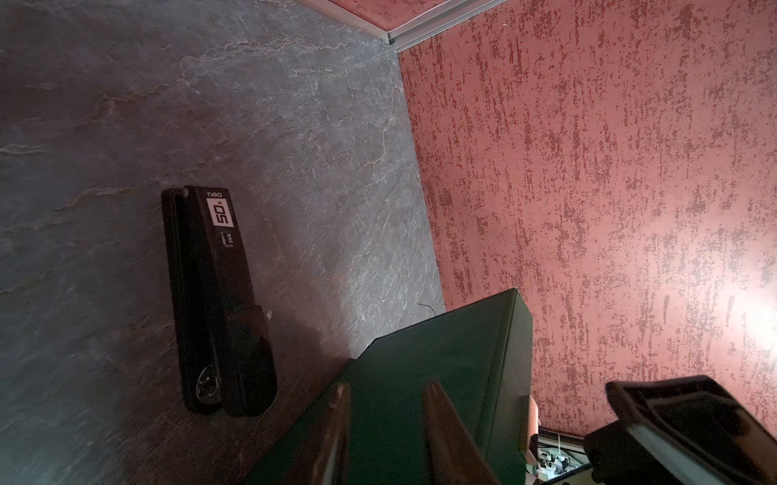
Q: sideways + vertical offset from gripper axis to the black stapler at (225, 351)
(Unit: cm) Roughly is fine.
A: left 10 cm, down 5 cm
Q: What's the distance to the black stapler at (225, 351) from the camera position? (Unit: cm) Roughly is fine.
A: roughly 17 cm
